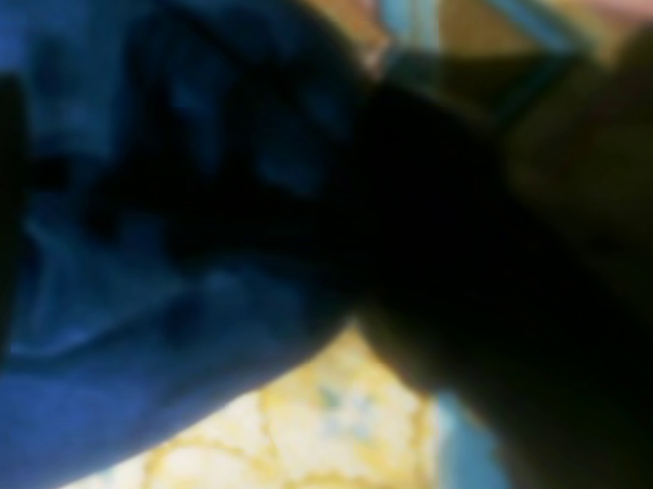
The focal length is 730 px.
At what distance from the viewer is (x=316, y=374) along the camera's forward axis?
0.398ft

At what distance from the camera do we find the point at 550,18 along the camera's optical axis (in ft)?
0.326

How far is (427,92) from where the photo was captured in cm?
10.5

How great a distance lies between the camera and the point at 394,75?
4.14 inches

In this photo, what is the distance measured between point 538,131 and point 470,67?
0.012 metres

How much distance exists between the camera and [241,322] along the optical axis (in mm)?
107

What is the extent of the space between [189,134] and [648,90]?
59 millimetres

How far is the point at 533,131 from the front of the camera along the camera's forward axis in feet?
0.337

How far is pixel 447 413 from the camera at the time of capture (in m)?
0.122

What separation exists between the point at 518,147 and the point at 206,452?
7.8 cm

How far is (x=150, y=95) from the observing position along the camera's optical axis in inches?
4.03

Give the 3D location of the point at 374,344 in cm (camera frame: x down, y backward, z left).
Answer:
(1.4, -11.3, -0.6)

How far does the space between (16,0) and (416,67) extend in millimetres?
63

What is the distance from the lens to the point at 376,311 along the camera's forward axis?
4.20 inches

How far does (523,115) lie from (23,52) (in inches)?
2.96

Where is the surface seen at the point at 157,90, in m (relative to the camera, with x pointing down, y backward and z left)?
(-0.022, -0.102, 0.024)

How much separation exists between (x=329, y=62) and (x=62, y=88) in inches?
1.64

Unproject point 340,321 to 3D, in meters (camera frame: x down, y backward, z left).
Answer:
(0.011, -0.109, -0.001)
